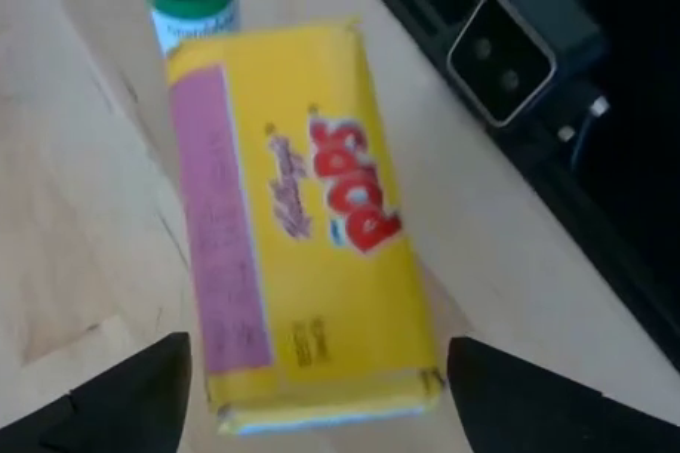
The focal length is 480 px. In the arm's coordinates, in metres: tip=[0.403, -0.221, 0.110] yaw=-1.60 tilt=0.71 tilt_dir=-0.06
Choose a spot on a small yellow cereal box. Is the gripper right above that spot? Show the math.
Small yellow cereal box: pixel (319, 342)
Spot straight below the gripper: (322, 355)
Gap right in the image ≈ -0.004 m
Gap up in the image ≈ -0.004 m
Image right, in the arm's axes = (cos(yaw), sin(yaw)) = (cos(-1.60), sin(-1.60)) = (-0.029, -1.000)
Image up, in the arm's axes = (-sin(yaw), cos(yaw)) = (1.000, -0.029)
Move = gap right × image right + gap up × image up = -0.004 × (-0.029, -1.000) + (-0.004) × (1.000, -0.029) = (-0.004, 0.004) m
Goal = tip + move = (0.403, -0.221) + (-0.004, 0.004) = (0.399, -0.217) m
Length of the move = √((-0.004)² + 0.004²) = 0.006 m
Lined up (within 0.02 m)? 0.006 < 0.02, so yes
